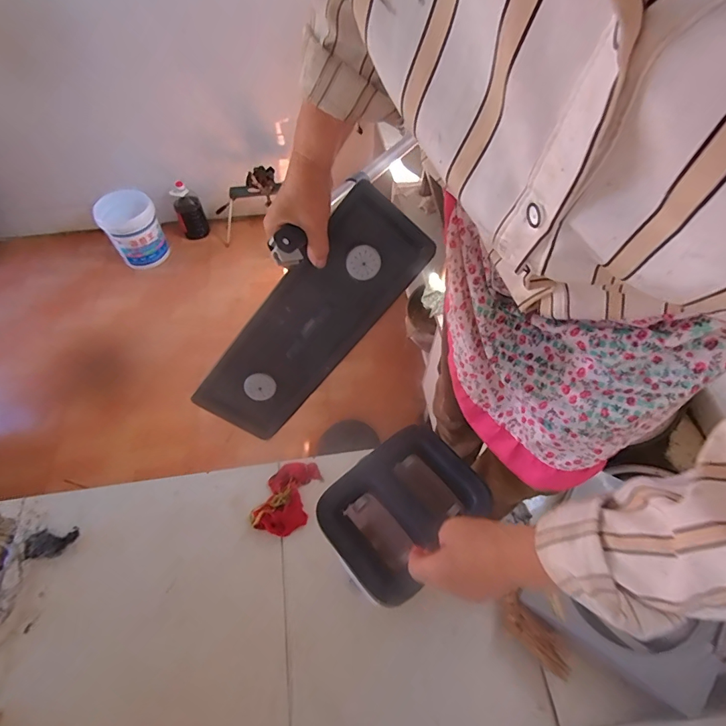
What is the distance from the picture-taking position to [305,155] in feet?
1.330

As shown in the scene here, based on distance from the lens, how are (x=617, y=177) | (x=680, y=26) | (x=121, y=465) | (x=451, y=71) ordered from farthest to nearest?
(x=121, y=465)
(x=451, y=71)
(x=617, y=177)
(x=680, y=26)

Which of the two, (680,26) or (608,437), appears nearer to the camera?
(680,26)

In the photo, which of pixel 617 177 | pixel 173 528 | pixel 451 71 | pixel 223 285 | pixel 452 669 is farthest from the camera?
pixel 223 285

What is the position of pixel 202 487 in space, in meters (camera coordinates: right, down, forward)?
(-0.380, 0.295, 1.011)

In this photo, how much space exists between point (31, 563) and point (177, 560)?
1.008 feet

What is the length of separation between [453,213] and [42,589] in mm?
1084

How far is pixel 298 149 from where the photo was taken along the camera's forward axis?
1.330 ft

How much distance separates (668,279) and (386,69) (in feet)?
0.522

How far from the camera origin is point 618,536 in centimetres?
28.7

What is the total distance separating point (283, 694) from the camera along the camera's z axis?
815mm

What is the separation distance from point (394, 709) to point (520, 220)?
3.093ft

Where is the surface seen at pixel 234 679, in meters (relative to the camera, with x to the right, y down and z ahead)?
(-0.250, 0.616, 0.830)

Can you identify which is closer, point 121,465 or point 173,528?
point 173,528

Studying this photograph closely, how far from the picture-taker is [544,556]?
317 mm

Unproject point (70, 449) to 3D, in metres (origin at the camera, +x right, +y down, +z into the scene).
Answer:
(-1.227, 0.364, 1.789)

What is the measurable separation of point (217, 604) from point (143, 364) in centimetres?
141.2

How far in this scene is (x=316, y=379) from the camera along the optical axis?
54.2 centimetres

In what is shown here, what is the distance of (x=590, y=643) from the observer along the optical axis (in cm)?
80.3

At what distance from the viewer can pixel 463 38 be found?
17.7cm

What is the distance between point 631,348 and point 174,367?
6.435 feet

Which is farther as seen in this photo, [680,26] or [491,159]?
[491,159]

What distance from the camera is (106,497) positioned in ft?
3.256
